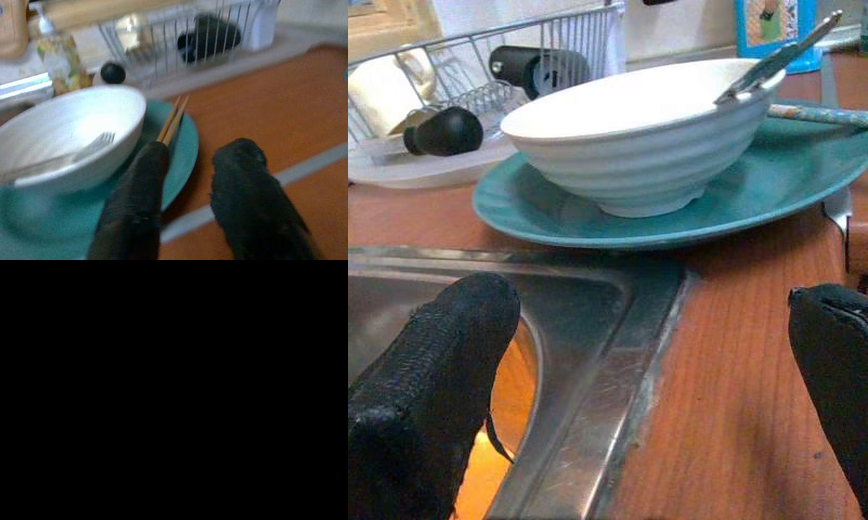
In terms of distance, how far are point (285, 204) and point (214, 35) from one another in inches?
16.60

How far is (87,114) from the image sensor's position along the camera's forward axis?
28.2 centimetres

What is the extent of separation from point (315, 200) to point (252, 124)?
120 mm

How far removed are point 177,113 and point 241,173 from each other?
0.191 metres

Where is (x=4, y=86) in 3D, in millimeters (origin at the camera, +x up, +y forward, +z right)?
(110, 573, -446)

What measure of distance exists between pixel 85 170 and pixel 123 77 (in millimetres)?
291

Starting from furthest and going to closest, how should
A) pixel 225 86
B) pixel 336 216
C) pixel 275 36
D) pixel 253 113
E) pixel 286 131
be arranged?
pixel 275 36 > pixel 225 86 > pixel 253 113 > pixel 286 131 > pixel 336 216

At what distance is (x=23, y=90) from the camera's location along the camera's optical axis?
56.6 centimetres

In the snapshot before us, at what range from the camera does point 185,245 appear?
161 millimetres

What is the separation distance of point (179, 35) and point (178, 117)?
0.232 meters

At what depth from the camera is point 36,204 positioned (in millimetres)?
214

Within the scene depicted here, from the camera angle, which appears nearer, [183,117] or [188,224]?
[188,224]

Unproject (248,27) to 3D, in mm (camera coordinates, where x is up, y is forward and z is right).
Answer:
(200, 431, 148)

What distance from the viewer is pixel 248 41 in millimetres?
449

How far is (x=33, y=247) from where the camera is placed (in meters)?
0.169

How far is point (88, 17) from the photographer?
0.576m

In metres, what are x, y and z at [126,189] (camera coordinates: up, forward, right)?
(-0.019, 0.065, -0.014)

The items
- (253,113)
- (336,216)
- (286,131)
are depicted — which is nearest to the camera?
(336,216)

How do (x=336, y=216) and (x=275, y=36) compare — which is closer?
(x=336, y=216)

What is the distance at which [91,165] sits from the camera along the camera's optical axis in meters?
0.158

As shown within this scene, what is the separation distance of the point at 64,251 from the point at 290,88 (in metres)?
0.345

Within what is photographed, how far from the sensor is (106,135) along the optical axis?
27.1cm

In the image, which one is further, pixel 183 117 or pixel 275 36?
pixel 275 36
